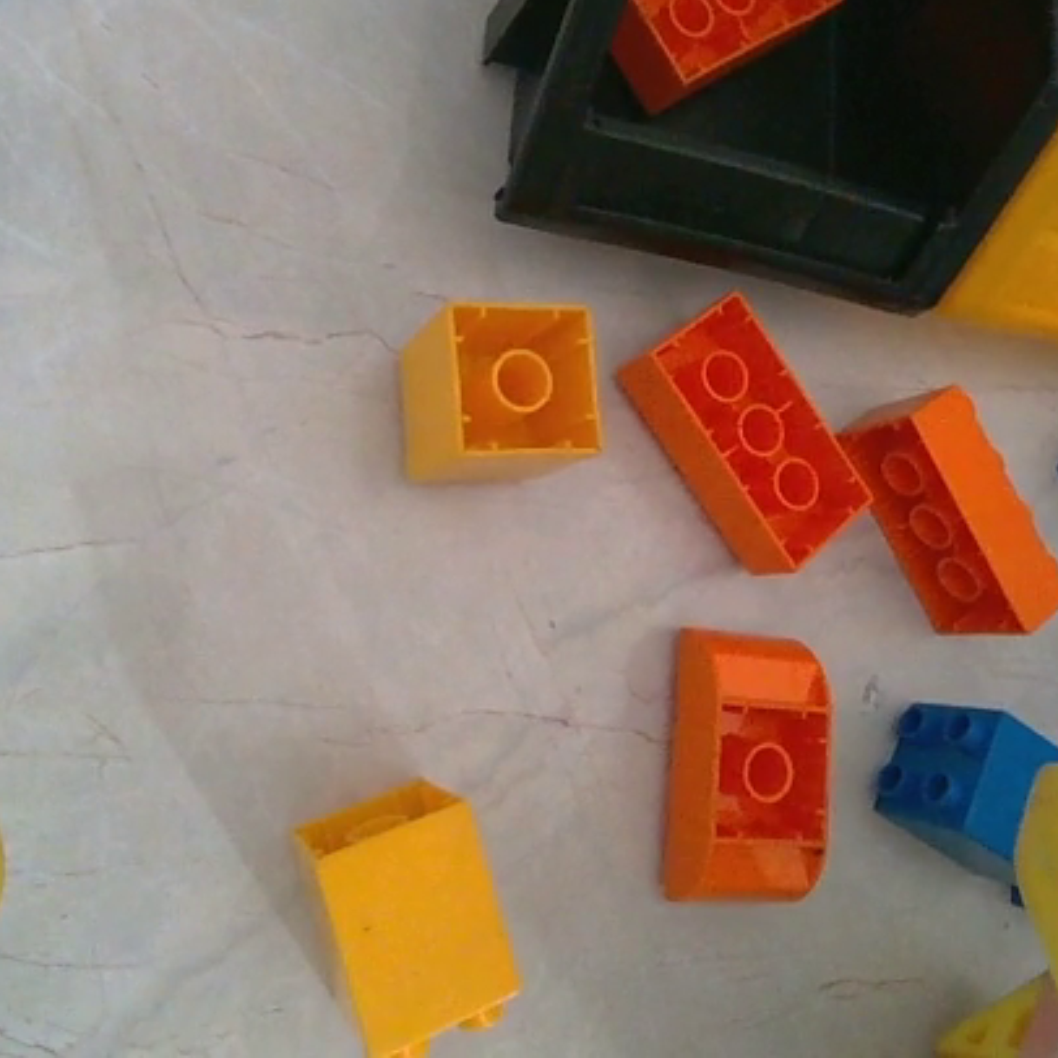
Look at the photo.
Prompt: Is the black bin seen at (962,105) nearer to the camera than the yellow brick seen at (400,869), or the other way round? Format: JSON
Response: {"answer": "yellow brick"}

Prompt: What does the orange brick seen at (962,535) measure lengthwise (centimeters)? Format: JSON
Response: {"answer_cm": 6.5}

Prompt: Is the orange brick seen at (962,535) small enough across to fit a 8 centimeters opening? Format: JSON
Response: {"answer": true}

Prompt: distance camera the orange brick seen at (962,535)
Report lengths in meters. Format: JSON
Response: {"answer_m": 0.259}

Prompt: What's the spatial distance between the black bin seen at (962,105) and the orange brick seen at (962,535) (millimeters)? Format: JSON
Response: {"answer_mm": 108}

